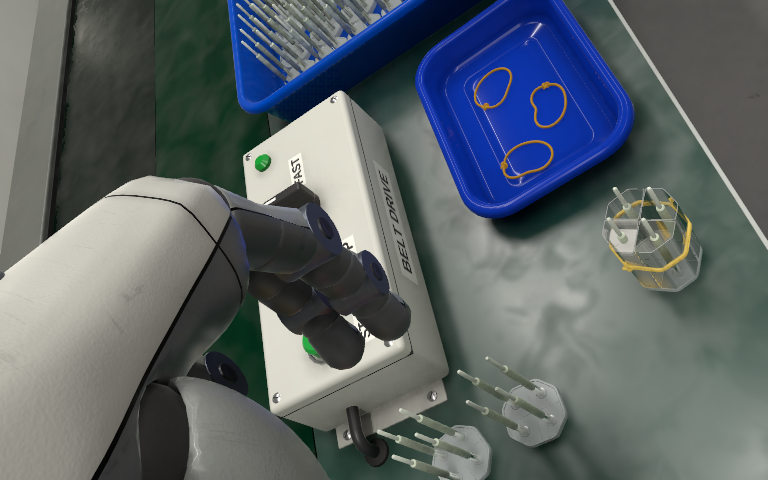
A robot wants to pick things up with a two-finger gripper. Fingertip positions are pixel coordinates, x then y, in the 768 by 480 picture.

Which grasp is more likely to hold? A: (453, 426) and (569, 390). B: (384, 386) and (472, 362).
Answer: A

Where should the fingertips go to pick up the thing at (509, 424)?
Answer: [[481, 438], [526, 354]]

